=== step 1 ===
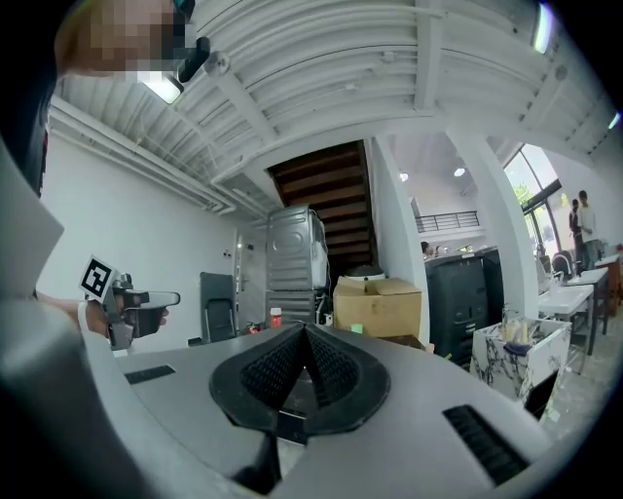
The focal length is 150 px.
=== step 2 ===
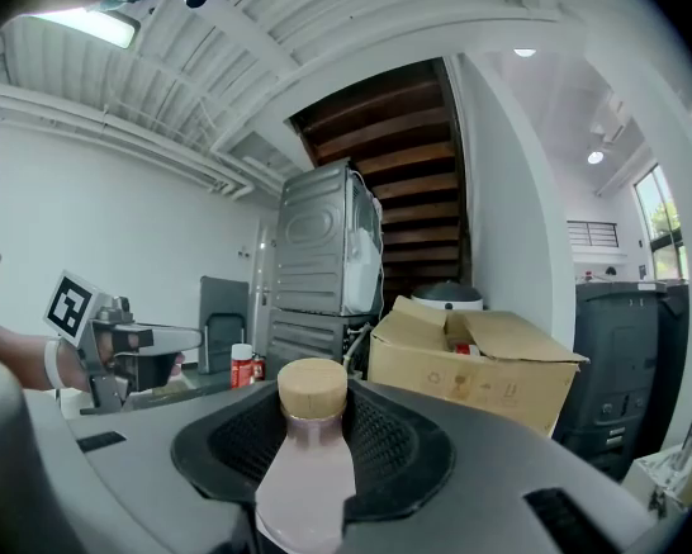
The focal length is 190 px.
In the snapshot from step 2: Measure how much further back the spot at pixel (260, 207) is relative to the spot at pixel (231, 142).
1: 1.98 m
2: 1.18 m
2

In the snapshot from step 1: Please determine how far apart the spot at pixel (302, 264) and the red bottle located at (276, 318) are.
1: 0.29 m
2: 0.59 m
2

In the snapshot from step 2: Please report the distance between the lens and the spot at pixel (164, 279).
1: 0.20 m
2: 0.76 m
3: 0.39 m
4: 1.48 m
4

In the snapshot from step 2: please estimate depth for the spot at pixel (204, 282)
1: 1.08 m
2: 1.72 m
2

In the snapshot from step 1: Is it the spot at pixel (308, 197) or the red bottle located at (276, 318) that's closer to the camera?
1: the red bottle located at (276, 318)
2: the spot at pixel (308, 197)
1

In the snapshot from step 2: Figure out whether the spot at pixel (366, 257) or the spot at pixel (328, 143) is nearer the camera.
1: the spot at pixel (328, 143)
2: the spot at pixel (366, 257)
2

